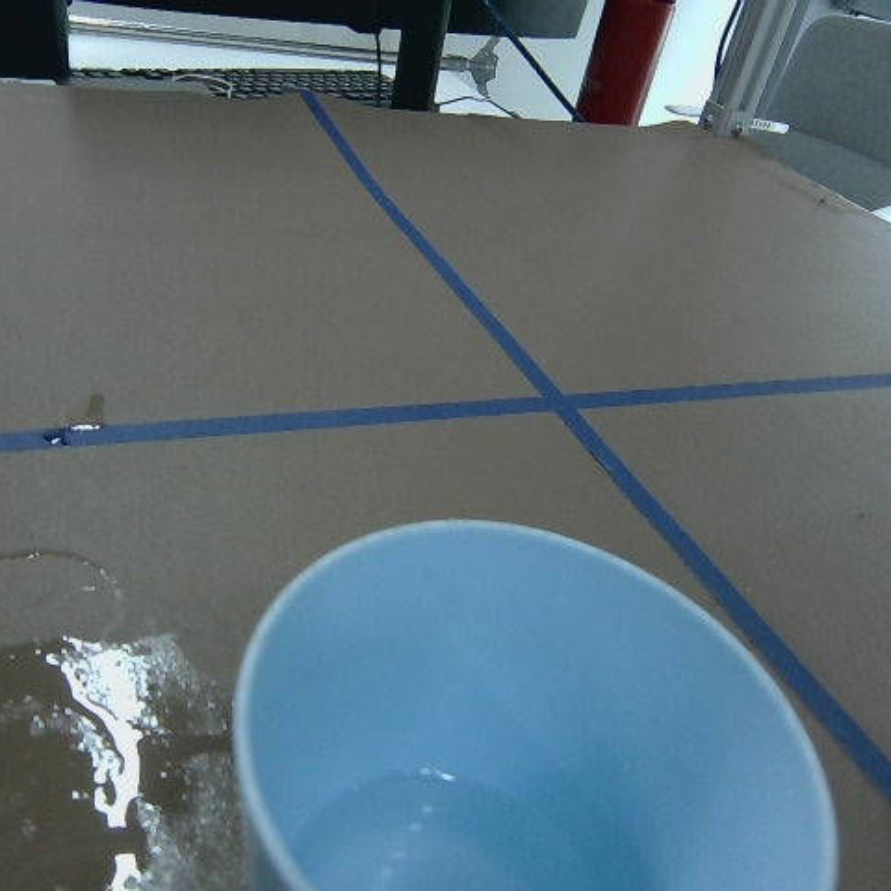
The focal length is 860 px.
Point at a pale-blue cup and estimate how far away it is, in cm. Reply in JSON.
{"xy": [481, 706], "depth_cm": 15.4}
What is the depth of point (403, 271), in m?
0.422
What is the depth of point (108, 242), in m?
0.395
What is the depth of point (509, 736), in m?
0.155
